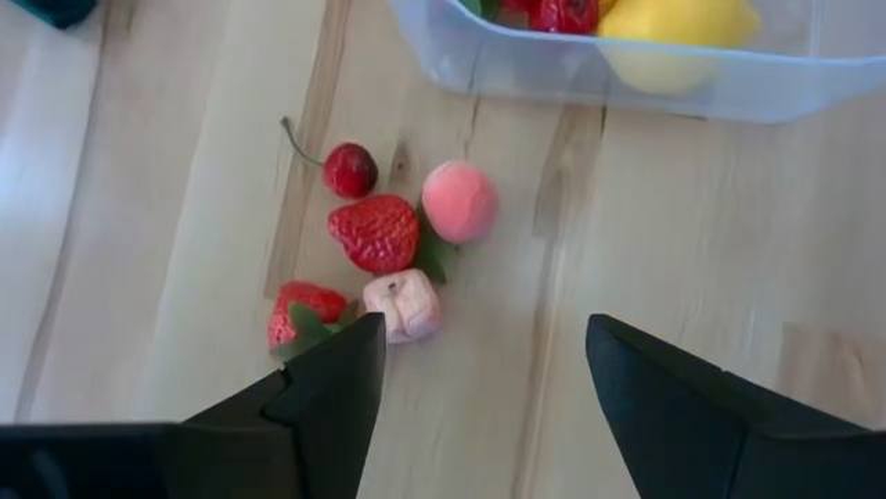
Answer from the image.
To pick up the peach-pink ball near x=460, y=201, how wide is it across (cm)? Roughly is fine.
3 centimeters
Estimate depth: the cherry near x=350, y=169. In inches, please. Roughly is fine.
7 inches
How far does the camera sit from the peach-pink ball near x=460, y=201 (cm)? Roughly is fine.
17 centimeters
